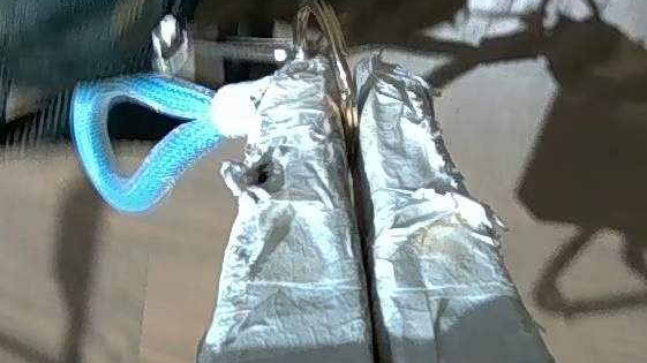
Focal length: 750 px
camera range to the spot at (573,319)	305 millimetres
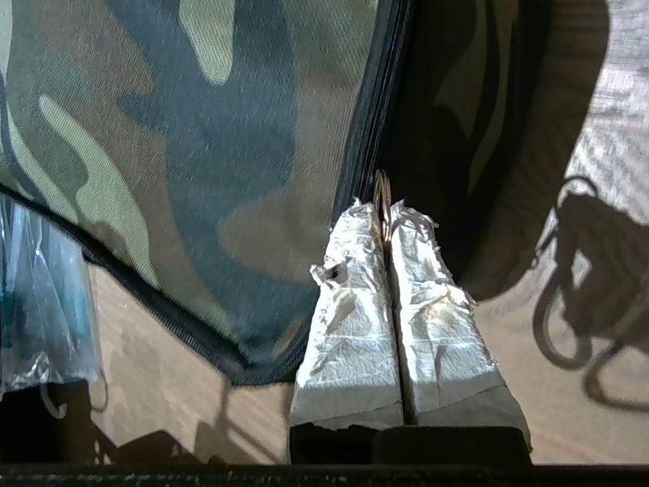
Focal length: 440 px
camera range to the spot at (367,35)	122 millimetres
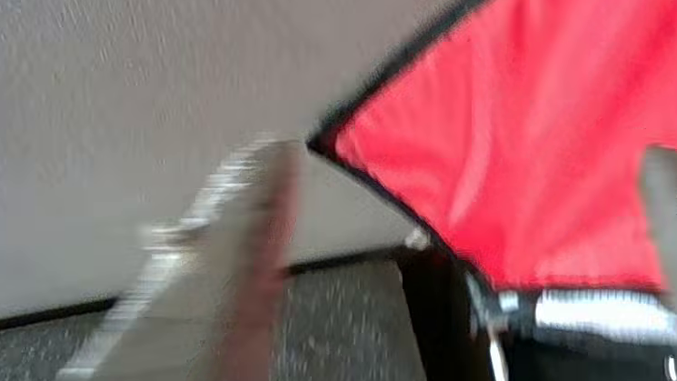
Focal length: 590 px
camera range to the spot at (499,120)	307 millimetres
